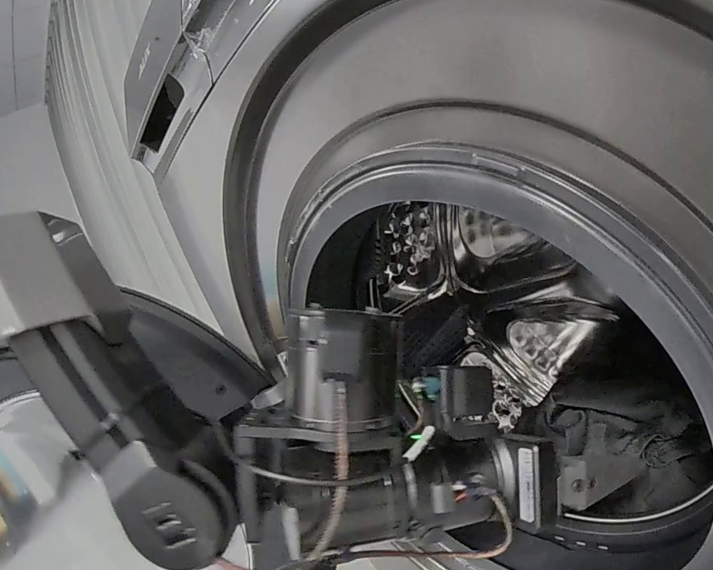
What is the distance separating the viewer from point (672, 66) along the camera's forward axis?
0.091 metres

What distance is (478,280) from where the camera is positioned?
56.9cm

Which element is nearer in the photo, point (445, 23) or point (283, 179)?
point (445, 23)

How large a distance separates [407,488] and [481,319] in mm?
416

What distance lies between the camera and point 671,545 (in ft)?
0.636

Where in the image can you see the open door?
[40, 541]

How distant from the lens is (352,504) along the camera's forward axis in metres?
0.198

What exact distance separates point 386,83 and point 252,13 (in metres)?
0.091

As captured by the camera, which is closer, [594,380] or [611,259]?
[611,259]

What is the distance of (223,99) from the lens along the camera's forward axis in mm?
265

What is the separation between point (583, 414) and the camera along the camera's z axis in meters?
0.339

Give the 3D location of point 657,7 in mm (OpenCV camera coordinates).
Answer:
(72, -80, 87)

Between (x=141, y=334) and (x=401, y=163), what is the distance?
0.872ft

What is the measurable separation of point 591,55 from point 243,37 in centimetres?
18.3

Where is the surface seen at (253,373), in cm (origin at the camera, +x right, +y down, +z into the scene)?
(-8.9, 7.2, 37.6)

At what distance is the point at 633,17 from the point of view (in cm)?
9.4

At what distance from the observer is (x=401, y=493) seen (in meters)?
0.202
